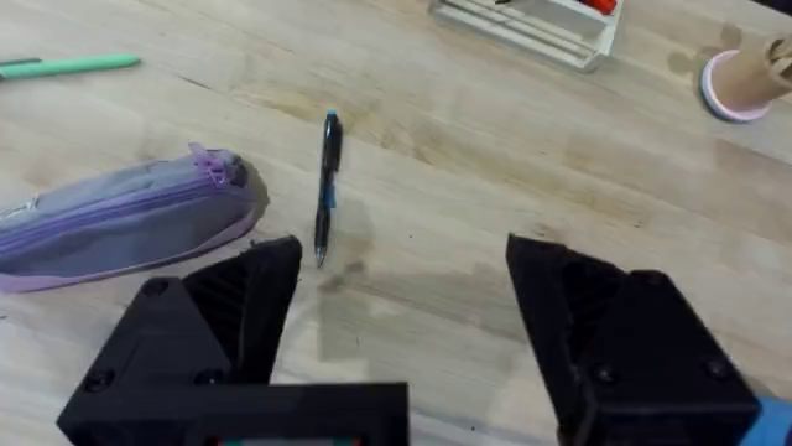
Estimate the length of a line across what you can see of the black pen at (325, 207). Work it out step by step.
True span ≈ 14.7 cm
Edges: (320, 266), (335, 111)
Span in the image = √((335 − 320)² + (266 − 111)²) = 156 px
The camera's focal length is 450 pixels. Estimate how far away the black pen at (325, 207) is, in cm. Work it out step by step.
Distance from the camera = focal length × true span / span in the image = 450 × 14.7 / 156 = 42.4 cm
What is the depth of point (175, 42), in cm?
43.0
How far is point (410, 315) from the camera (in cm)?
42.0
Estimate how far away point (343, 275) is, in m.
0.418
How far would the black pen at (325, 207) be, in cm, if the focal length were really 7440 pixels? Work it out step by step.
Distance from the camera = focal length × true span / span in the image = 7440 × 14.7 / 156 = 701.1 cm
